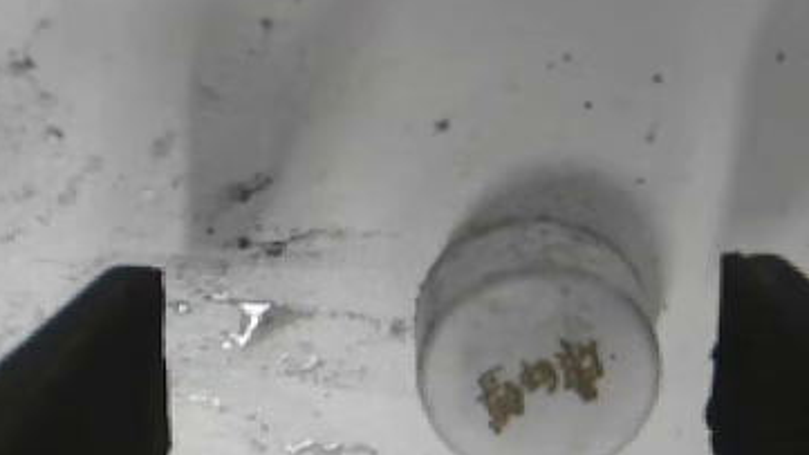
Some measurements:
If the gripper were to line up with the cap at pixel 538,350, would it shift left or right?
right
